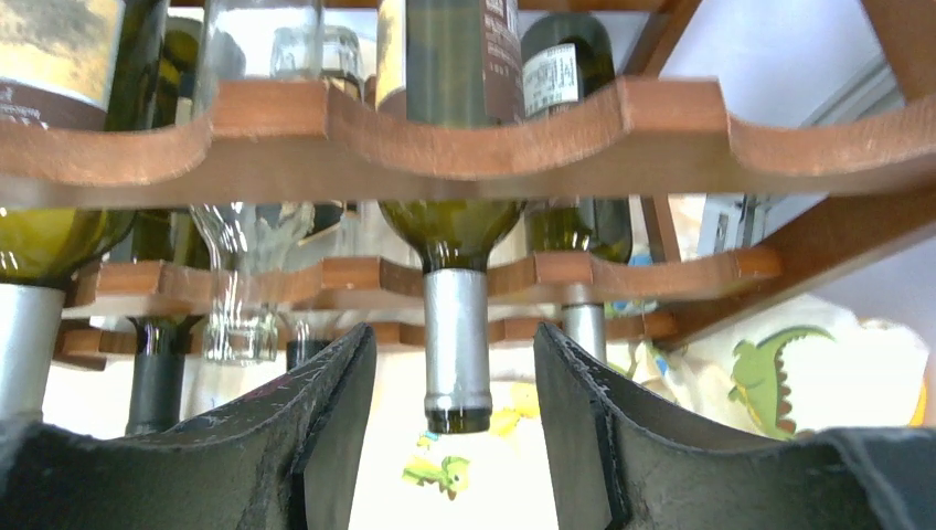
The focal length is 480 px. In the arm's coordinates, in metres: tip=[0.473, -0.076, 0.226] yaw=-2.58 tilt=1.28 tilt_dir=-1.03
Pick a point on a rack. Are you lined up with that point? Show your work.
Rack: at (651, 142)
Going straight down, the gripper lands at: (449, 362)
Gap right in the image ≈ 0.047 m
Gap up in the image ≈ 0.035 m
Image right, in the arm's axes = (cos(yaw), sin(yaw)) = (cos(-2.58), sin(-2.58)) = (-0.846, -0.533)
Image up, in the arm's axes = (-sin(yaw), cos(yaw)) = (0.533, -0.846)
Move = gap right × image right + gap up × image up = 0.047 × (-0.846, -0.533) + 0.035 × (0.533, -0.846) = (-0.021, -0.055) m
New position = tip + move = (0.473, -0.076) + (-0.021, -0.055) = (0.452, -0.131) m
Length of the move = √((-0.021)² + (-0.055)²) = 0.059 m
Lined up (within 0.02 m)? 0.059 ≥ 0.02, so no
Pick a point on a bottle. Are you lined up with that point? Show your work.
Bottle: at (446, 39)
Going straight down, the gripper lands at: (449, 362)
Gap right in the image ≈ -0.004 m
Gap up in the image ≈ 0.140 m
Image right, in the arm's axes = (cos(yaw), sin(yaw)) = (cos(-2.58), sin(-2.58)) = (-0.846, -0.533)
Image up, in the arm's axes = (-sin(yaw), cos(yaw)) = (0.533, -0.846)
Move = gap right × image right + gap up × image up = -0.004 × (-0.846, -0.533) + 0.140 × (0.533, -0.846) = (0.078, -0.116) m
New position = tip + move = (0.473, -0.076) + (0.078, -0.116) = (0.551, -0.192) m
Length of the move = √(0.078² + (-0.116)²) = 0.140 m
Lined up (within 0.02 m)? 0.140 ≥ 0.02, so no
